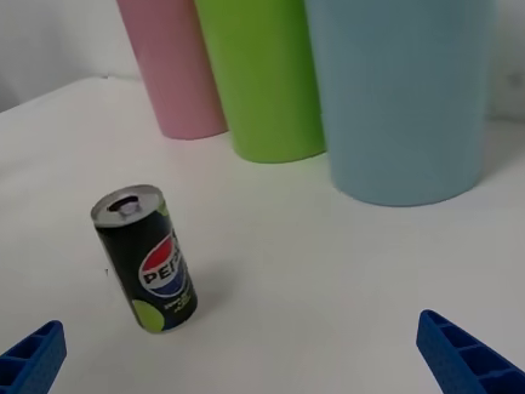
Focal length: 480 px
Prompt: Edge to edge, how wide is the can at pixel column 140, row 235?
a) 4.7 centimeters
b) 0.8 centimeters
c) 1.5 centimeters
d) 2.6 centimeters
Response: a)

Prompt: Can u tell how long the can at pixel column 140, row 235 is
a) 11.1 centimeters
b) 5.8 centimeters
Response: a)

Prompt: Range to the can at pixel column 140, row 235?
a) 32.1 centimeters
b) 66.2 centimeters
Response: a)

